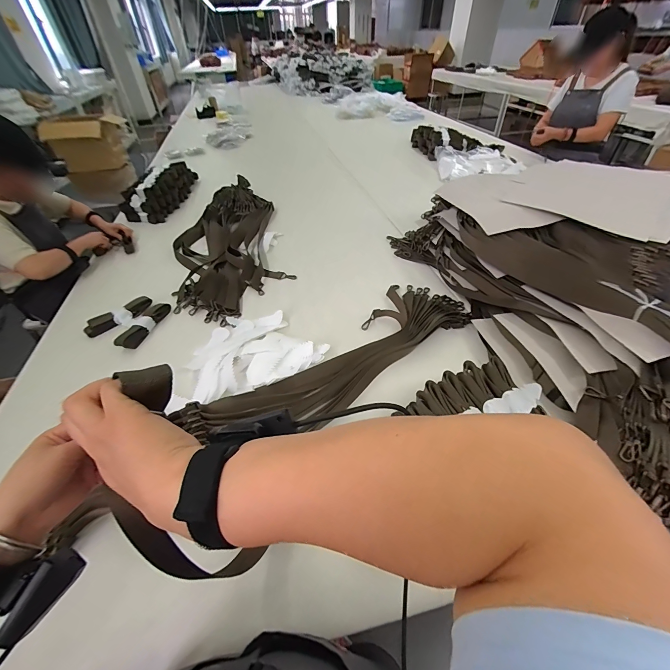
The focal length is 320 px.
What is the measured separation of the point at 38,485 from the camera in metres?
0.29

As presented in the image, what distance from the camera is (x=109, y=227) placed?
1.29 metres

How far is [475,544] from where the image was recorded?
0.14 m

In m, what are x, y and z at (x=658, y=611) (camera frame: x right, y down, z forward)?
(0.111, 0.094, 0.109)

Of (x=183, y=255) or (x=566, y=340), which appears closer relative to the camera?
(x=566, y=340)

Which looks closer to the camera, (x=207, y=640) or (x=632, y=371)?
(x=207, y=640)

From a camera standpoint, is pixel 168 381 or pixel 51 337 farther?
pixel 51 337

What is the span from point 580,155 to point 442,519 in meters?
2.52

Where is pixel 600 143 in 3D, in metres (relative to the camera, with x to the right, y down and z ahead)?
(1.510, -1.093, 1.814)

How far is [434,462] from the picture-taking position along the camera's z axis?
0.496 ft

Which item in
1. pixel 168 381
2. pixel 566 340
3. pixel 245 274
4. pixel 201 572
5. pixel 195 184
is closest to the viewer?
pixel 168 381

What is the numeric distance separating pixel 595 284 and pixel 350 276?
69.9 centimetres

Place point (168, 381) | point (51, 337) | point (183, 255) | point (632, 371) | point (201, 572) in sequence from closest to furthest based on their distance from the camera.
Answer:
1. point (168, 381)
2. point (201, 572)
3. point (632, 371)
4. point (51, 337)
5. point (183, 255)

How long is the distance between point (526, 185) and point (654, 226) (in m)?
0.36

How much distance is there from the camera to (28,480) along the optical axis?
0.29 metres

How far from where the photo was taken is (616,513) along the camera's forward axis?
12.5 centimetres

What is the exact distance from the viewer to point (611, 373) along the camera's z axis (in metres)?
0.63

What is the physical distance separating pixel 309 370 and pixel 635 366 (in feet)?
2.17

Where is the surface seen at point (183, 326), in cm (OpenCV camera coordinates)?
(-46.5, -2.7, 97.9)

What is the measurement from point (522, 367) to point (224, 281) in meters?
0.89

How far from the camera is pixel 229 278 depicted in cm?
106.5

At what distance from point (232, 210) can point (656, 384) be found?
5.064ft

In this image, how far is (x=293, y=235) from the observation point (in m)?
1.36
